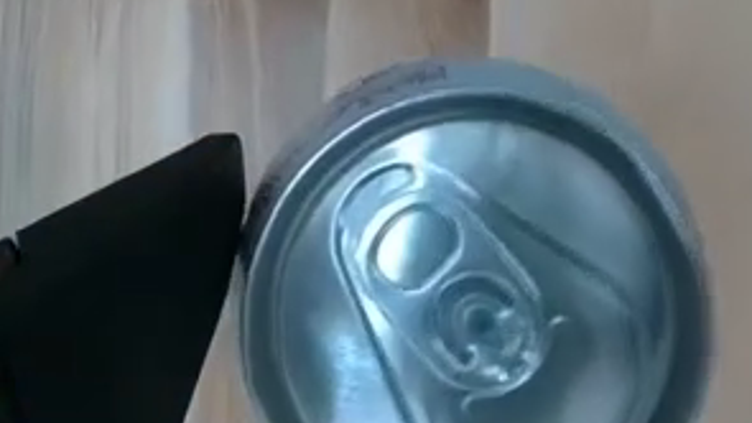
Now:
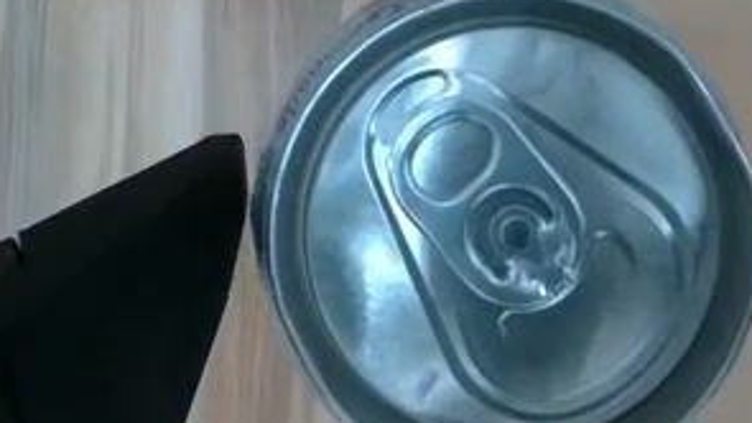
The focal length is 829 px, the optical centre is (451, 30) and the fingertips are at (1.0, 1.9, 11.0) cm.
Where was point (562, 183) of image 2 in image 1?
[523, 272]
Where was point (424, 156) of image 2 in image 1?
[390, 246]
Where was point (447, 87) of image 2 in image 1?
[412, 181]
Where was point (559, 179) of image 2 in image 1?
[520, 268]
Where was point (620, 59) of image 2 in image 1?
[582, 145]
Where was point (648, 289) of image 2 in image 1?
[606, 374]
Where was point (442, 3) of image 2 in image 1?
[408, 100]
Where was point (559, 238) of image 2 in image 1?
[519, 324]
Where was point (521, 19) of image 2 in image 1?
[485, 113]
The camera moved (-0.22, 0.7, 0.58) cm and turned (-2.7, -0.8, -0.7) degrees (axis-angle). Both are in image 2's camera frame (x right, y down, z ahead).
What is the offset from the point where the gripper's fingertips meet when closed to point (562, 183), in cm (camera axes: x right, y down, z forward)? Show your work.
Same point in image 1: (523, 272)
Lens distortion: small
With the camera's turn undone = (523, 272) rotated by (2.7, 0.8, 0.7) degrees = (531, 231)
Disparity in y = 231 - 183 = 48 px
Pixels from centre = 231 - 30 = 201 px
Depth = (focal length · move down - pixels from centre · move ahead) / disparity = (829 · 0.7 - 201 · 0.58) / 48 = (580.3 - 116.58) / 48 = 463.72 / 48 = 9.7 cm
Right of the camera = (x - centre x) · depth / focal length = (562 - 451) · 9.7 / 829 = 1.3 cm
Down from the camera = (y - centre y) · depth / focal length = (183 - 30) · 9.7 / 829 = 1.8 cm
Offset = (right, down, depth) - fingertips = (1.3, 1.8, 9.7) - (1.0, 1.9, 11.0) = (0.3, -0.1, -1.3) cm
Would closing now pinch that exact spot? yes
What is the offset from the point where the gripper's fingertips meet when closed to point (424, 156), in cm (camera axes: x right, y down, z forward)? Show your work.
Same point in image 1: (390, 246)
Lens distortion: small
With the camera's turn undone = (390, 246) rotated by (2.7, 0.8, 0.7) degrees = (400, 204)
Disparity in y = 204 - 156 = 48 px
Pixels from centre = 204 - 30 = 174 px
Depth = (focal length · move down - pixels from centre · move ahead) / disparity = (829 · 0.7 - 174 · 0.58) / 48 = (580.3 - 100.92) / 48 = 479.38 / 48 = 10.0 cm
Right of the camera = (x - centre x) · depth / focal length = (424 - 451) · 10.0 / 829 = -0.3 cm
Down from the camera = (y - centre y) · depth / focal length = (156 - 30) · 10.0 / 829 = 1.5 cm
Offset = (right, down, depth) - fingertips = (-0.3, 1.5, 10.0) - (1.0, 1.9, 11.0) = (-1.3, -0.4, -1.0) cm
Would closing now pinch that exact spot? yes
